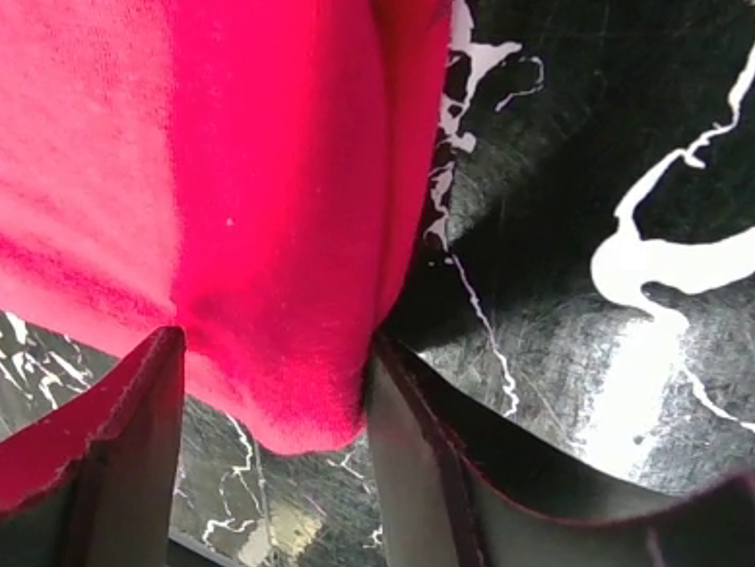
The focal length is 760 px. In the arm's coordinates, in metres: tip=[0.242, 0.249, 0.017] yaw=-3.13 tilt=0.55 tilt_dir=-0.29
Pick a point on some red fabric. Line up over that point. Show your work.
Red fabric: pixel (111, 26)
Going straight down, the gripper lands at: (272, 346)
Offset right in the image ≈ -0.025 m
Offset up in the image ≈ 0.062 m
Image right, in the arm's axes = (cos(yaw), sin(yaw)) = (cos(-3.13), sin(-3.13)) = (-1.000, -0.012)
Image up, in the arm's axes = (-sin(yaw), cos(yaw)) = (0.012, -1.000)
Move = offset right × image right + offset up × image up = -0.025 × (-1.000, -0.012) + 0.062 × (0.012, -1.000) = (0.026, -0.062) m
Target = tip + move = (0.242, 0.249) + (0.026, -0.062) = (0.268, 0.187) m
Length of the move = √(0.026² + (-0.062)²) = 0.067 m
Already lined up (within 0.02 m)? 0.067 ≥ 0.02, so no
